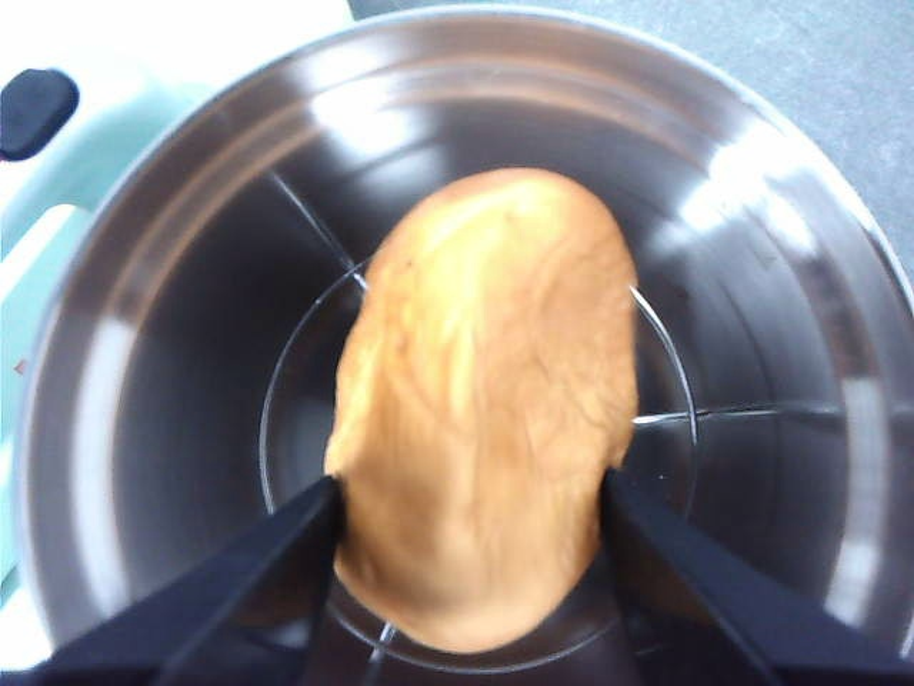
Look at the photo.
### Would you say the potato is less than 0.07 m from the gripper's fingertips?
yep

